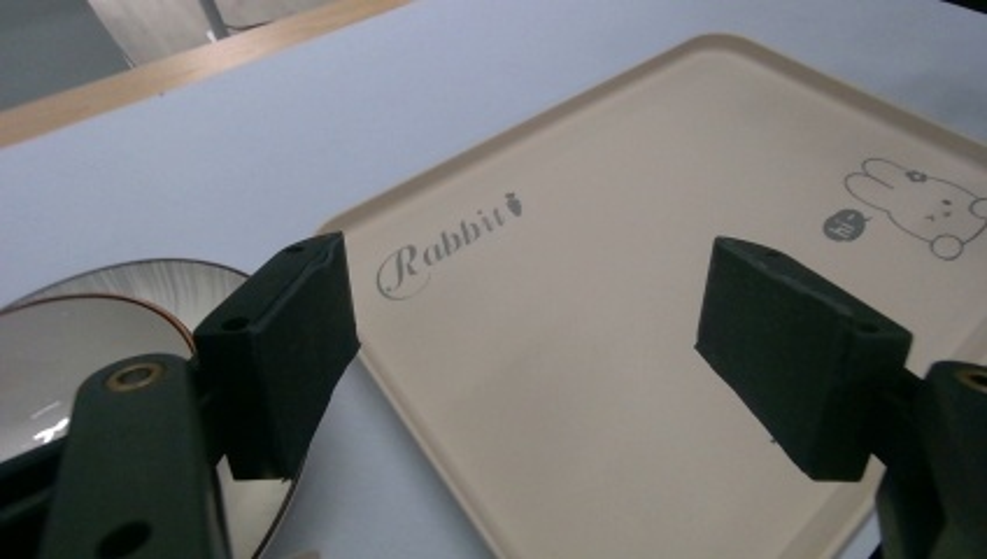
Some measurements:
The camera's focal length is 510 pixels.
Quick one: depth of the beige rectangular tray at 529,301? Close to 263 mm.
